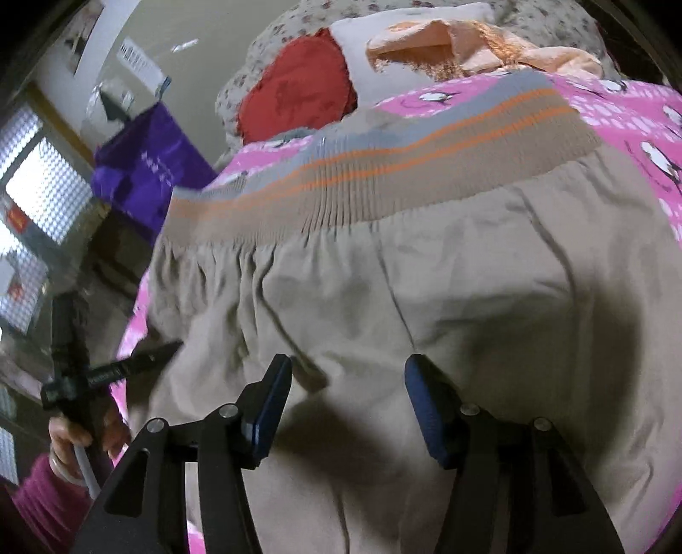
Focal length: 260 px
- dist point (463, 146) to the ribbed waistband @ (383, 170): 4.1 centimeters.
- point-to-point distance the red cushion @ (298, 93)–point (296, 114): 5.9 centimeters.
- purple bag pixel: (149, 170)
